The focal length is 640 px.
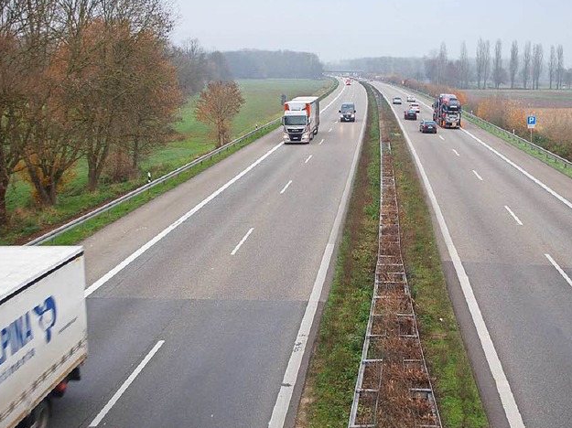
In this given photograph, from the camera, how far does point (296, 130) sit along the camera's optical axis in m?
43.9

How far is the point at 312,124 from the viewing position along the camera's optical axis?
47204 mm

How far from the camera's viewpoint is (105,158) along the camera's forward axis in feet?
121

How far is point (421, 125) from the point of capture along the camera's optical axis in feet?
177

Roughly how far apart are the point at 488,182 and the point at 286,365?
859 inches

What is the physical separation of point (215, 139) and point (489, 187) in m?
35.2

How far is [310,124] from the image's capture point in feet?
150

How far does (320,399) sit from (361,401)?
74cm

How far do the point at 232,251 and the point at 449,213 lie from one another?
9.41m

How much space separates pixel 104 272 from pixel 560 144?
117 ft

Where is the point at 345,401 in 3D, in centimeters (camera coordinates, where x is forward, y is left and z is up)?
(1081, -101, -320)

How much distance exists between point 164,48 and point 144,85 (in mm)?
7887

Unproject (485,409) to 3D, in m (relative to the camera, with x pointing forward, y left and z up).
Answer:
(10.61, -3.33, -3.26)

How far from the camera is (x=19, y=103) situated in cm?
2503

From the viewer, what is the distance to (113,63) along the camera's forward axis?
105ft

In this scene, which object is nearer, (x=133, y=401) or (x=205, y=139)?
(x=133, y=401)

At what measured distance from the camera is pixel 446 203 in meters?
26.2

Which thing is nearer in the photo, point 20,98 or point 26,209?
point 20,98

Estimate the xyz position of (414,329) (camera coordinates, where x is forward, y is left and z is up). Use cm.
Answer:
(1351, -272, -246)

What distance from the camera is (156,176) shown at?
112ft

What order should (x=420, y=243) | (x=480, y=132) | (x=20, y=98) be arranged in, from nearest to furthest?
(x=420, y=243), (x=20, y=98), (x=480, y=132)

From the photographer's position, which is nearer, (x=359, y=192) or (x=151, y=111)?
(x=359, y=192)

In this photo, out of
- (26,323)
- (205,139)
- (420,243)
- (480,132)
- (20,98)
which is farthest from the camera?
(205,139)
